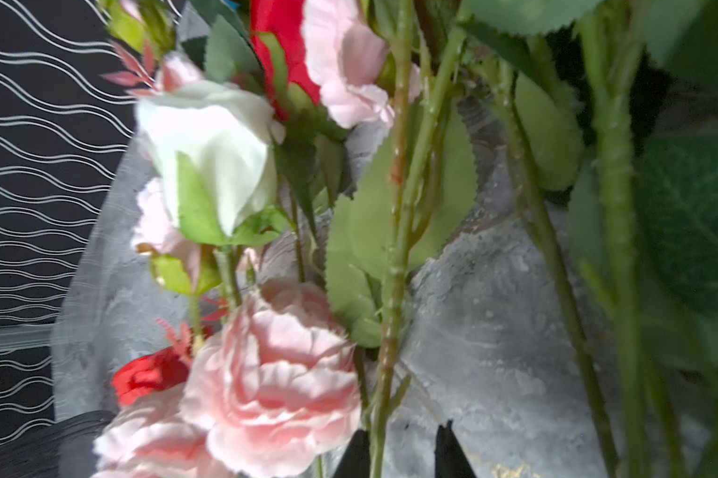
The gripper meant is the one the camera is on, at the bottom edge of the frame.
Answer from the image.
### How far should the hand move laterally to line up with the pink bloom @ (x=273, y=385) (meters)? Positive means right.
-0.047

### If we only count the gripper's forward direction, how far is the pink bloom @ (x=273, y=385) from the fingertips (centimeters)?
1.9

